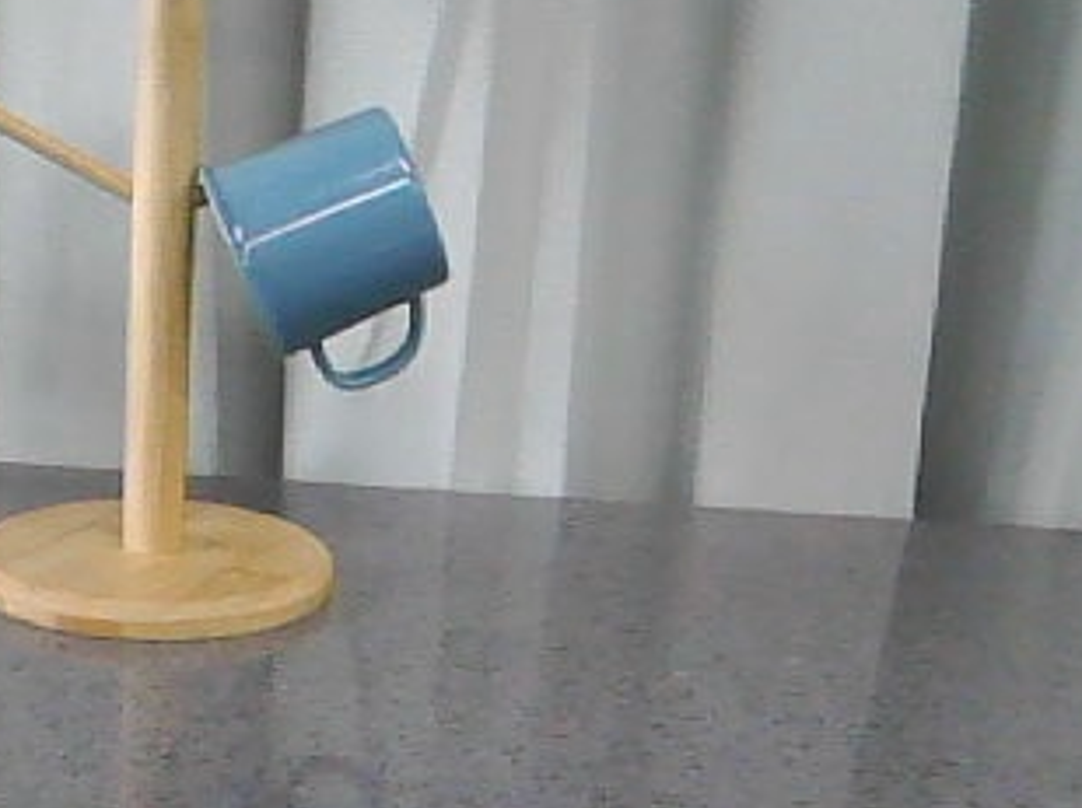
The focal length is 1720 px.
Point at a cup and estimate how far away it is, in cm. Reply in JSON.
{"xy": [323, 215], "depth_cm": 56.7}
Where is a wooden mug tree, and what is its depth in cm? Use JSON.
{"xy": [145, 564], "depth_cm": 61.3}
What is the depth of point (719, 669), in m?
0.577
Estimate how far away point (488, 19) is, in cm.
69.8
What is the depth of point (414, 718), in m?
0.522
